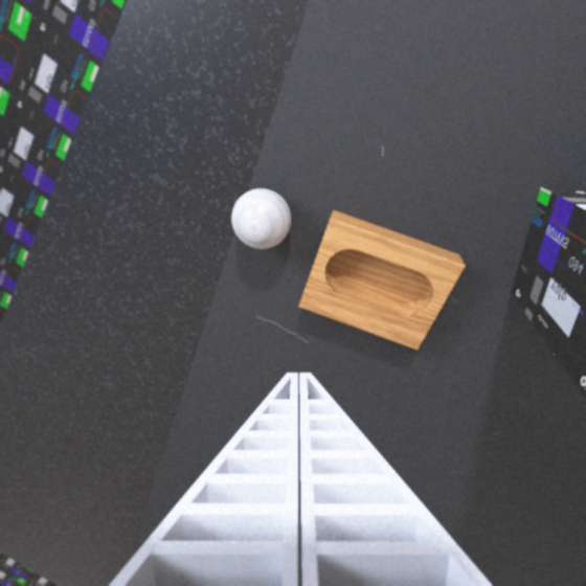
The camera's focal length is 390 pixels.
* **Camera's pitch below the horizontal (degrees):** 62
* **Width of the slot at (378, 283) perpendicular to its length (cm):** 2.3
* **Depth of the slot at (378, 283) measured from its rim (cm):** 1.3
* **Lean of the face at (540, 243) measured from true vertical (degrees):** 0
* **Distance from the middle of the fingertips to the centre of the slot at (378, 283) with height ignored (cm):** 2.6
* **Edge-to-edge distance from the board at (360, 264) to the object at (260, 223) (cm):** 1.6
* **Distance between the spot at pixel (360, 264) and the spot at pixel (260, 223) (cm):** 5.5
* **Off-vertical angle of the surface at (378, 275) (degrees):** 90
